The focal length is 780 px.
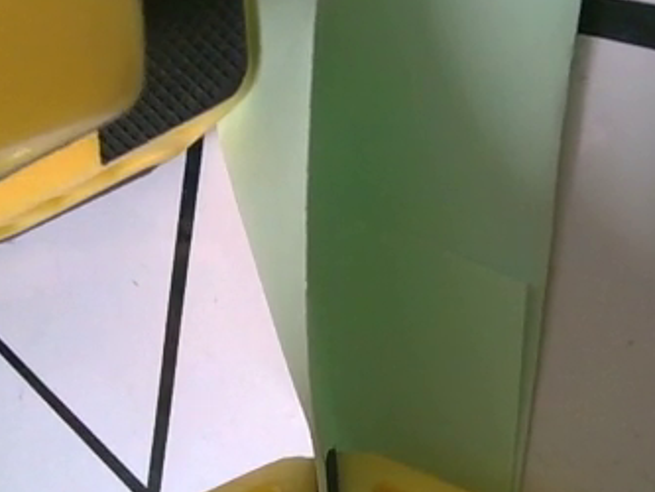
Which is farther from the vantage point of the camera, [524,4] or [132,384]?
[132,384]

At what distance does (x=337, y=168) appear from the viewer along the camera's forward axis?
0.097 metres

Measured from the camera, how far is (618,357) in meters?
0.079

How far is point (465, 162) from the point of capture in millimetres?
85

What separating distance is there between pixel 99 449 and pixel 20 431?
3.7 cm

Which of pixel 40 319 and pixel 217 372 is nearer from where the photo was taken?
pixel 217 372

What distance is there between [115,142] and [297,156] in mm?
23

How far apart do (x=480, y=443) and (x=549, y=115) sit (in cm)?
3.8

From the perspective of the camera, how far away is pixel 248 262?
116mm

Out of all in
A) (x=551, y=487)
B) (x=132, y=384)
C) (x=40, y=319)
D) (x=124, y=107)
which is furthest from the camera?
(x=40, y=319)

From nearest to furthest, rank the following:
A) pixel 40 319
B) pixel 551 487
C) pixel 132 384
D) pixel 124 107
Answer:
pixel 124 107 < pixel 551 487 < pixel 132 384 < pixel 40 319

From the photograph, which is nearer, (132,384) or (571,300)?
(571,300)

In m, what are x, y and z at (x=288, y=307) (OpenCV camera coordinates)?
(-0.006, 0.009, 0.110)

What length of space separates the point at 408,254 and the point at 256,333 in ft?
0.113

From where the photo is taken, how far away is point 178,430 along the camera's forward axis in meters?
0.137

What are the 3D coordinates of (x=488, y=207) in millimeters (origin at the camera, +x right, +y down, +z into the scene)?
(17, -4, 84)

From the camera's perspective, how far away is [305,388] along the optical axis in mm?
106

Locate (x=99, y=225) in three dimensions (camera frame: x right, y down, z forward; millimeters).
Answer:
(-43, -4, 145)

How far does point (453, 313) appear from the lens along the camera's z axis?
0.294ft

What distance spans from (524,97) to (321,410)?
0.049 metres

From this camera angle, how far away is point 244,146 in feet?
0.346

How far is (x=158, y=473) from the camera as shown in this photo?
14.3cm
